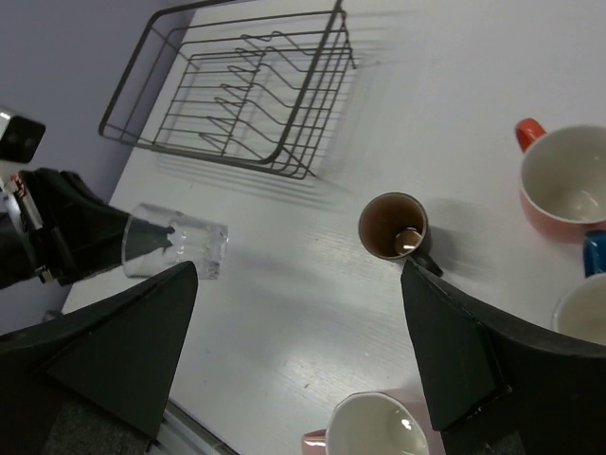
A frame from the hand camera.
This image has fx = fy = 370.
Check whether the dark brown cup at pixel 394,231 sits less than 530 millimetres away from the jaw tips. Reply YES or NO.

YES.

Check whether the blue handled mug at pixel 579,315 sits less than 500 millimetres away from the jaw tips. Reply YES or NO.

YES.

